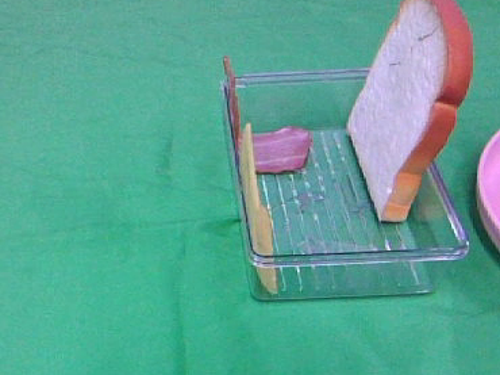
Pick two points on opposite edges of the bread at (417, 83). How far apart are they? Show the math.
Actual span: about 13.4 cm
Opposite edges: (370, 192), (454, 1)
Apparent span = sqrt((454 - 370)^2 + (192 - 1)^2) = 209 px
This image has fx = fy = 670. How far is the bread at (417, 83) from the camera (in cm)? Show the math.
Distance = focal length * actual span / apparent span = 670 * 13.4 / 209 = 43.0 cm
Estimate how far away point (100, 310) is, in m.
0.438
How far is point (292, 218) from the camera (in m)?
0.486
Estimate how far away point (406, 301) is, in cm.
43.6
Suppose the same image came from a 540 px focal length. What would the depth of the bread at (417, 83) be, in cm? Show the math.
Distance = focal length * actual span / apparent span = 540 * 13.4 / 209 = 34.6 cm
